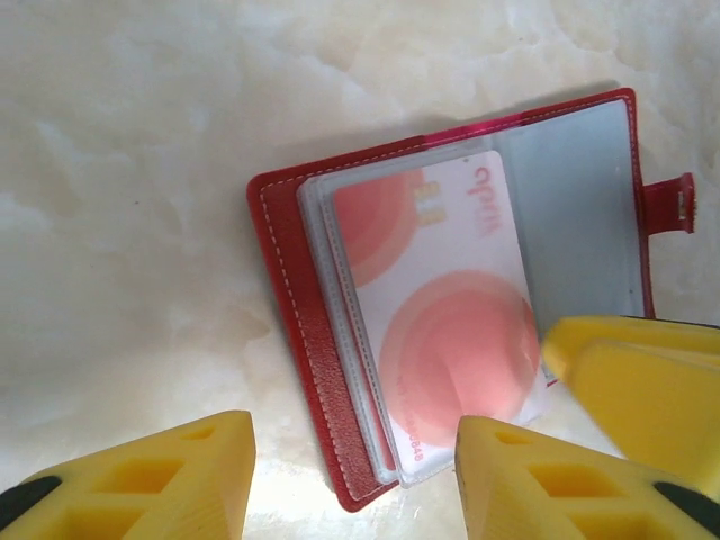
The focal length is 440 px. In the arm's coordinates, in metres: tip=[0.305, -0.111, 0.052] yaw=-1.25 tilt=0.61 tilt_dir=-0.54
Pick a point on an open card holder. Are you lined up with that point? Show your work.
Open card holder: at (287, 326)
Spot straight below the gripper: (300, 389)
Gap right in the image ≈ -0.003 m
Gap up in the image ≈ 0.018 m
Image right, in the arm's axes = (cos(yaw), sin(yaw)) = (cos(-1.25), sin(-1.25)) = (0.315, -0.949)
Image up, in the arm's axes = (-sin(yaw), cos(yaw)) = (0.949, 0.315)
Move = gap right × image right + gap up × image up = -0.003 × (0.315, -0.949) + 0.018 × (0.949, 0.315) = (0.016, 0.009) m
New position = tip + move = (0.305, -0.111) + (0.016, 0.009) = (0.321, -0.102) m
Length of the move = √(0.016² + 0.009²) = 0.018 m
Lined up (within 0.02 m)? 0.018 < 0.02, so yes
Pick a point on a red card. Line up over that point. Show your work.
Red card: at (450, 326)
Spot straight below the gripper: (300, 389)
Gap right in the image ≈ 0.042 m
Gap up in the image ≈ 0.016 m
Image right, in the arm's axes = (cos(yaw), sin(yaw)) = (cos(-1.25), sin(-1.25)) = (0.315, -0.949)
Image up, in the arm's axes = (-sin(yaw), cos(yaw)) = (0.949, 0.315)
Move = gap right × image right + gap up × image up = 0.042 × (0.315, -0.949) + 0.016 × (0.949, 0.315) = (0.028, -0.035) m
New position = tip + move = (0.305, -0.111) + (0.028, -0.035) = (0.333, -0.146) m
Length of the move = √(0.028² + (-0.035)²) = 0.045 m
Already lined up (within 0.02 m)? 0.045 ≥ 0.02, so no
